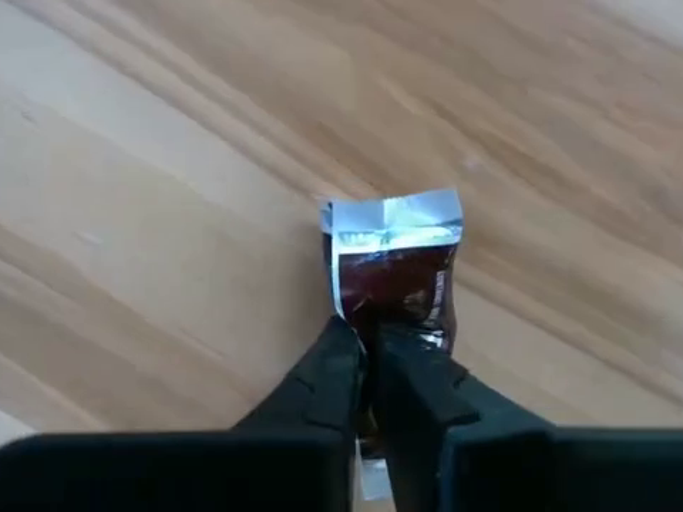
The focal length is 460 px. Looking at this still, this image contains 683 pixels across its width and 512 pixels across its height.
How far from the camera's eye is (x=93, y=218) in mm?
113

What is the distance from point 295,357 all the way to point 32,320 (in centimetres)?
7.3

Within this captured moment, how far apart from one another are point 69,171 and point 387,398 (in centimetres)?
9.2

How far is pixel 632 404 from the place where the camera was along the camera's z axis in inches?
4.33

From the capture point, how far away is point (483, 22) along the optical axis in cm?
9.5

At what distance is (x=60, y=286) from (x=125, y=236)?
0.024m

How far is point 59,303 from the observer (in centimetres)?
11.9

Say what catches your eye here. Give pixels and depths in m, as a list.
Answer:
- brown-wrapped candy (393,278): 0.094 m

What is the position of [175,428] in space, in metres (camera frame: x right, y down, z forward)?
(-0.045, 0.047, 0.124)

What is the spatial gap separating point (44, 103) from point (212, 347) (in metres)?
0.072

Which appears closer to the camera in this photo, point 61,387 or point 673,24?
point 673,24

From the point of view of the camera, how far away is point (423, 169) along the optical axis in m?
0.103

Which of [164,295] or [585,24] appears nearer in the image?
[585,24]

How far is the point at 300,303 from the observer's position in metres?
0.113

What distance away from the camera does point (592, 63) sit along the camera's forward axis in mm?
95

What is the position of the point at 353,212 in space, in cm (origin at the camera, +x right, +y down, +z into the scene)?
(0.2, -0.9, 9.4)

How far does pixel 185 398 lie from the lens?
122 millimetres

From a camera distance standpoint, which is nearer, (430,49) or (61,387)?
(430,49)
